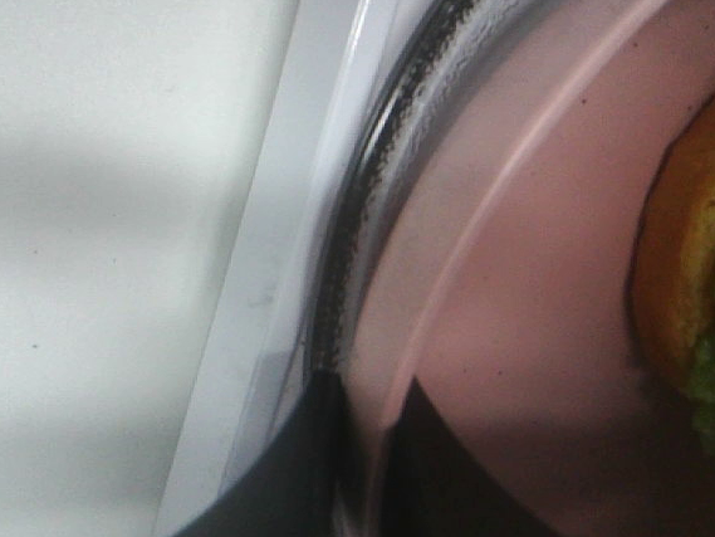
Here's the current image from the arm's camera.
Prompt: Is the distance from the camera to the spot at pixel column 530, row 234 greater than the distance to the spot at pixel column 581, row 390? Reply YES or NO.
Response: NO

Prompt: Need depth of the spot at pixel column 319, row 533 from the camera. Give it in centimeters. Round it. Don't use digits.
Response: seven centimetres

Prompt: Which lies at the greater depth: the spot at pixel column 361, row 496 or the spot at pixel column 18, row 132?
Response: the spot at pixel column 18, row 132

